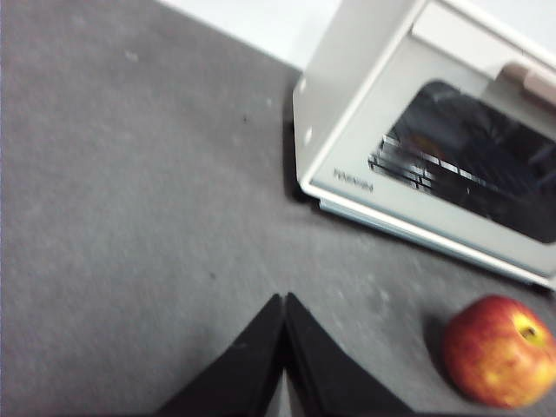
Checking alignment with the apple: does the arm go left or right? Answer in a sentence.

For alignment with the apple, the direction of travel is right.

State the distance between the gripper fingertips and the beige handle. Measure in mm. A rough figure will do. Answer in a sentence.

The gap between the jaw tips and the beige handle is about 245 mm.

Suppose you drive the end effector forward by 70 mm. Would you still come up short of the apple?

Yes

